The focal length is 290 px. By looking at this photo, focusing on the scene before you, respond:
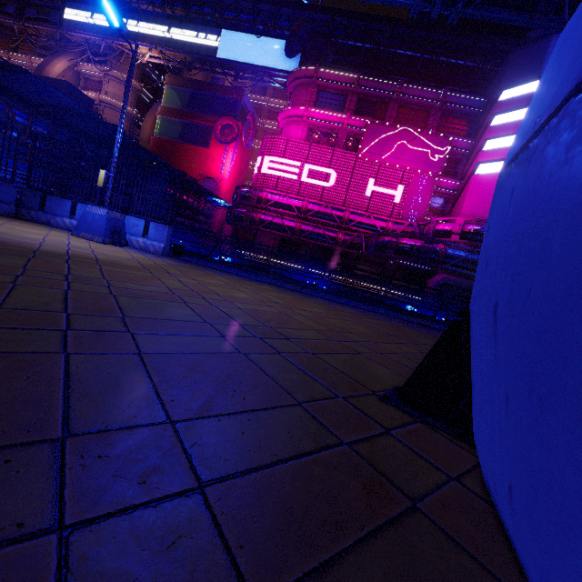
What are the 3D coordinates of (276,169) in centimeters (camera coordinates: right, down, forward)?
(-173, -1489, 3569)

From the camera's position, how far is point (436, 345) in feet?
8.00

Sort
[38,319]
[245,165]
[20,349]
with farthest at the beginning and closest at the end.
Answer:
[245,165] > [38,319] > [20,349]

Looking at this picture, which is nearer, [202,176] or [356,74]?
[356,74]

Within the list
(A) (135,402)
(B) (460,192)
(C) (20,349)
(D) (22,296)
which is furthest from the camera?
(B) (460,192)

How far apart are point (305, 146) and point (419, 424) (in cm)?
3757

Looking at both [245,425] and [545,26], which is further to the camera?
[545,26]

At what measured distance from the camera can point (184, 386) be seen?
187 centimetres

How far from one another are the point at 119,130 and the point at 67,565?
1067cm

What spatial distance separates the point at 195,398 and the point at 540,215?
6.16 feet

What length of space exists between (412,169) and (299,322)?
35.0 meters

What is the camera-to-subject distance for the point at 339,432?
5.97 feet

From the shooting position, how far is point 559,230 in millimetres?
902

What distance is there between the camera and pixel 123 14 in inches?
1740

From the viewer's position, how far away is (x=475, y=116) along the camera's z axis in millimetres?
33938

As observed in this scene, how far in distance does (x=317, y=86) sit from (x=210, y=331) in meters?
41.7

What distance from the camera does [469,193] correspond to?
102ft

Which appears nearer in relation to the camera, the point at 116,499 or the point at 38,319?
the point at 116,499

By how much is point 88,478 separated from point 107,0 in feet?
35.1

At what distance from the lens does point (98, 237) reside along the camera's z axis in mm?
8555

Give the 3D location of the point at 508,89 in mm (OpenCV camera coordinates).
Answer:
(22477, -20787, 30031)

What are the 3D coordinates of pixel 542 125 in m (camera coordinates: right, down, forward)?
(1.02, -0.67, 1.18)

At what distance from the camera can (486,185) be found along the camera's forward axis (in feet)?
97.9
